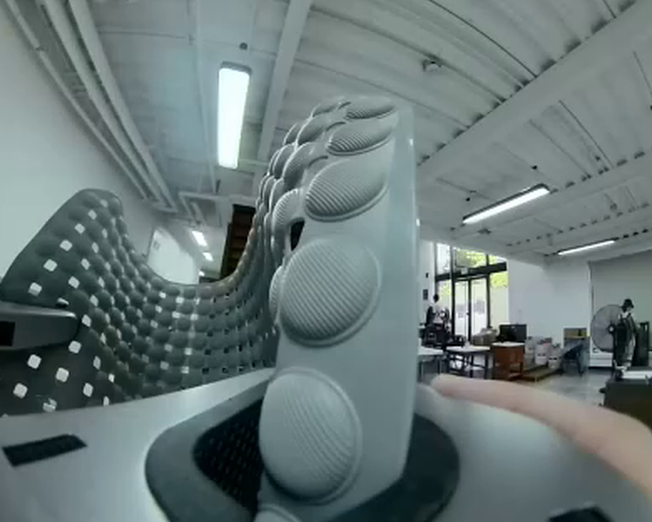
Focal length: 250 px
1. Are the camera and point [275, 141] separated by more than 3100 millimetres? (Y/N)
N
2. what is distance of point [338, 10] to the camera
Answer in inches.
39.9 inches.
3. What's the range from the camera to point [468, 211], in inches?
138.0 inches.
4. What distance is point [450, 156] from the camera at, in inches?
Around 82.4 inches.
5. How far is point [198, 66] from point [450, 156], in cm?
216.9 centimetres or so.
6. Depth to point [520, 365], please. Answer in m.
Approximately 4.170 metres.
